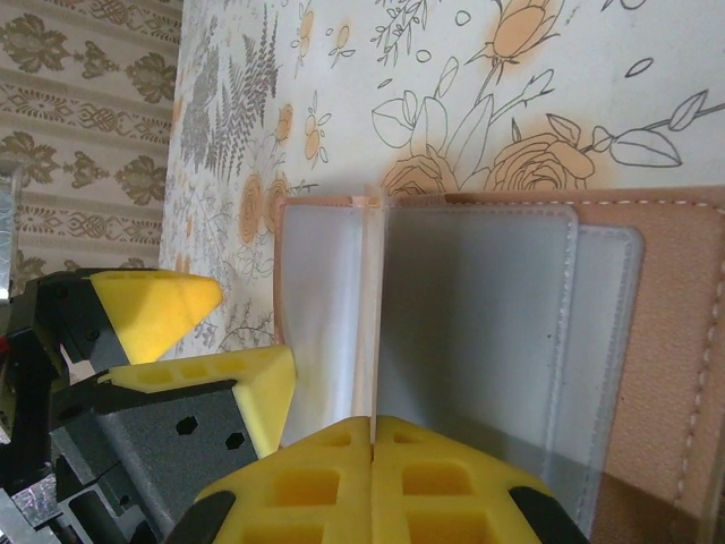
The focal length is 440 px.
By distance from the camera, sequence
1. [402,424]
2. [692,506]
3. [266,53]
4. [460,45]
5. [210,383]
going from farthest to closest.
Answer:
[266,53], [210,383], [460,45], [402,424], [692,506]

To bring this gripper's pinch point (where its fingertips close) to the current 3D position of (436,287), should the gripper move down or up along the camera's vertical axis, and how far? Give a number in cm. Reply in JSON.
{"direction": "up", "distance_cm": 3.2}

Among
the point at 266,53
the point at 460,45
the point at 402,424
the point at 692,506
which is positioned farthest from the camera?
the point at 266,53

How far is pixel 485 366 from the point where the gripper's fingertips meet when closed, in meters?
0.029

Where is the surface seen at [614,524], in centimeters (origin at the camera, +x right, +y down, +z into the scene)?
(4.0, 4.1, 7.1)

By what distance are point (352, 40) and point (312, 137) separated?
4.1cm

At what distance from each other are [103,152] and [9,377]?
1.714 ft

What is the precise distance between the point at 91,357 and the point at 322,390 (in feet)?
0.463

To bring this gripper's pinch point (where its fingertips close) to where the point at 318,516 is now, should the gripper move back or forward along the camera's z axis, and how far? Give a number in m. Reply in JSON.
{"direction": "back", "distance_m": 0.034}

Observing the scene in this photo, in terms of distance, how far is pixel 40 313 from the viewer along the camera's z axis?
18.5cm

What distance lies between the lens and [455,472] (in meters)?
0.072

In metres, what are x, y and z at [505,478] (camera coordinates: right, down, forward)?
(0.021, 0.031, 0.066)

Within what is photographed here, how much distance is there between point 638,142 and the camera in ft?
0.240

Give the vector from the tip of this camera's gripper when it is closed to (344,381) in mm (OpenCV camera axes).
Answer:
(-8, -1, 48)

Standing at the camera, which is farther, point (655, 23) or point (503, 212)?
point (503, 212)

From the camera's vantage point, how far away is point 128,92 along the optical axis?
59.2cm

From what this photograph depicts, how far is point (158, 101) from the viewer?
0.612m

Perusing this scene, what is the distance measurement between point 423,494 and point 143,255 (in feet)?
2.075

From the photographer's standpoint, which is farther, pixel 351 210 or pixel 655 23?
pixel 351 210

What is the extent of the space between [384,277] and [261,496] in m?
0.074

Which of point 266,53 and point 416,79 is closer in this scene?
point 416,79

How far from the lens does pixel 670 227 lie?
6.6cm

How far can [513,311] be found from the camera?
89 mm

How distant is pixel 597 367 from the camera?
74 millimetres

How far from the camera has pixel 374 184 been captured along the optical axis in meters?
0.141

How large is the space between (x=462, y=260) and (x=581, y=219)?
30 mm

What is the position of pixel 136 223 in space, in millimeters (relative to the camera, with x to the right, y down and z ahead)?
(-318, -66, 609)
